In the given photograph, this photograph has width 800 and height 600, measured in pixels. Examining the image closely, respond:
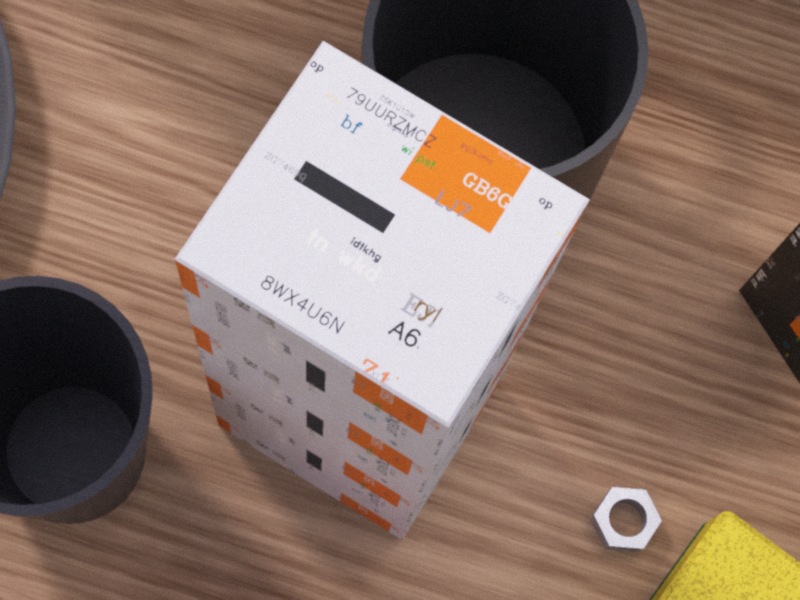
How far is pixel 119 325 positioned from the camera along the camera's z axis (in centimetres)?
51.5

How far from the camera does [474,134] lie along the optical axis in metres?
0.418

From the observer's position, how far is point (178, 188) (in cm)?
62.6

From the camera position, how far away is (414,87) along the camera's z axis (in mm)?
636

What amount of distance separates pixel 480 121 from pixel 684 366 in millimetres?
110

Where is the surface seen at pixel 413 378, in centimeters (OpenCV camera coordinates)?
(0.3, 1.7, 40.3)

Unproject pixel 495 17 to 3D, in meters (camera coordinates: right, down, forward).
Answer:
(0.032, -0.094, 0.608)

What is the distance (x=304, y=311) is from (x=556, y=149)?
0.805ft

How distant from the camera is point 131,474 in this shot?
545 millimetres

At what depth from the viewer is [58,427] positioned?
60.0 centimetres

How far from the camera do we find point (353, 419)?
0.457 m

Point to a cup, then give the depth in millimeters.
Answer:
[69,402], 602 millimeters

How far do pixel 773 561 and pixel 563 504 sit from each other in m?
0.072

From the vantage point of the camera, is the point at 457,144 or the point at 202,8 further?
the point at 202,8

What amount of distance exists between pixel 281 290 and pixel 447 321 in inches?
1.48

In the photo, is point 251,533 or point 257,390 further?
point 251,533

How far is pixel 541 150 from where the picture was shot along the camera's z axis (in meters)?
0.632

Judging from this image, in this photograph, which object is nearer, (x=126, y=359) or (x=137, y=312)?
(x=126, y=359)
